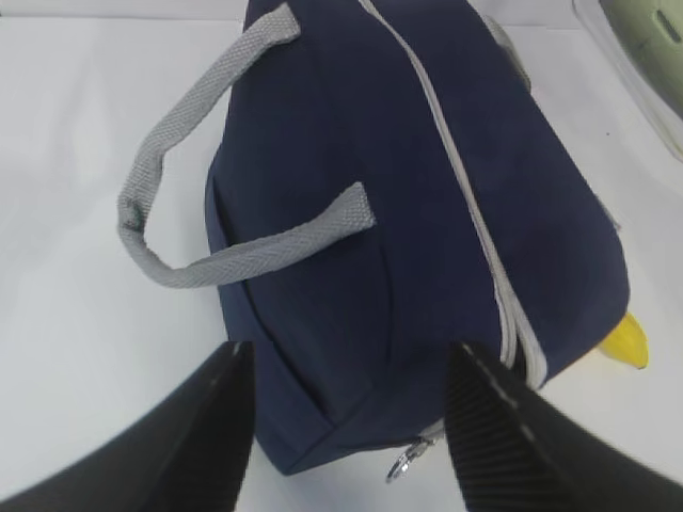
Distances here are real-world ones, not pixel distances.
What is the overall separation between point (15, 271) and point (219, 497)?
0.896ft

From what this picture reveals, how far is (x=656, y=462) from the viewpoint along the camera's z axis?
38.7 cm

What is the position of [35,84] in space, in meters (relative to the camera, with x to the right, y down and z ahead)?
(-0.224, -0.113, 0.388)

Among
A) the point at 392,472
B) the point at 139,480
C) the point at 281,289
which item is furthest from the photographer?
the point at 392,472

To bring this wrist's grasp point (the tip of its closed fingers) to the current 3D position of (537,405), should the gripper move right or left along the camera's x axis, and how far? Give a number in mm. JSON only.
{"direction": "right", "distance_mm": 32}

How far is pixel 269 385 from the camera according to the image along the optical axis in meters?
0.26

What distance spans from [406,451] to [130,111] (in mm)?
310

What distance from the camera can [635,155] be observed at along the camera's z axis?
1.902 feet

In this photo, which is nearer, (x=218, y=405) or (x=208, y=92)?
(x=218, y=405)

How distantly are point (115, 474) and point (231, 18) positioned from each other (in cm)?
47.9

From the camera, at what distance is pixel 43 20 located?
422 mm

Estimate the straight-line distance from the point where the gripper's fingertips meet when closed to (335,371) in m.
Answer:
0.10

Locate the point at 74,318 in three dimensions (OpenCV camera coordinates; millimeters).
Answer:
(-158, 47, 313)

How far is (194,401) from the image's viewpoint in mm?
98

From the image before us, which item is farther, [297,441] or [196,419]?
[297,441]

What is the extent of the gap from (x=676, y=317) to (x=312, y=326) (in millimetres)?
404

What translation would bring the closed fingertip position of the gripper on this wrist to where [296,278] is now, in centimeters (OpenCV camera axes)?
(-2.2, -1.8, 10.3)

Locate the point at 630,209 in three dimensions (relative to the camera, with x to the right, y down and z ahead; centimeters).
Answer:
(29.1, -2.9, 53.4)

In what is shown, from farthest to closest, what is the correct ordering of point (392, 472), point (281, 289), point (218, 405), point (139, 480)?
point (392, 472)
point (281, 289)
point (218, 405)
point (139, 480)

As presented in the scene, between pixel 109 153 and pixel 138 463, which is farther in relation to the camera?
pixel 109 153

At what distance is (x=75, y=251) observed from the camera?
334mm

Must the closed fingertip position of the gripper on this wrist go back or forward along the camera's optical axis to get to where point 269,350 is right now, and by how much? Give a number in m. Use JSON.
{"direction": "forward", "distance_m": 0.127}

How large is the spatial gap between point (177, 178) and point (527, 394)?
32.8cm

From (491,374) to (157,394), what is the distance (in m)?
0.25

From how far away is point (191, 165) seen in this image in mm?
389

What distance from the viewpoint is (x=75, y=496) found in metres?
0.07

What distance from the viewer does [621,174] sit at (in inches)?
21.96
